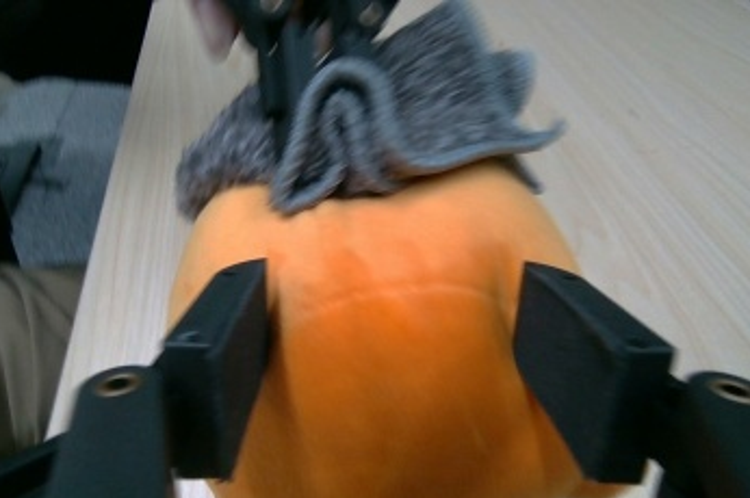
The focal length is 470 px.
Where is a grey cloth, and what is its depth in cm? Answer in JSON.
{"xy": [406, 115], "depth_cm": 13.1}
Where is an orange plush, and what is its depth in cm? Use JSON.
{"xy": [402, 429], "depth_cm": 10.2}
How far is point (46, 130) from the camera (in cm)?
137.0
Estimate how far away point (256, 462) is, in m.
0.090
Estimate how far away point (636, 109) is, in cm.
33.6
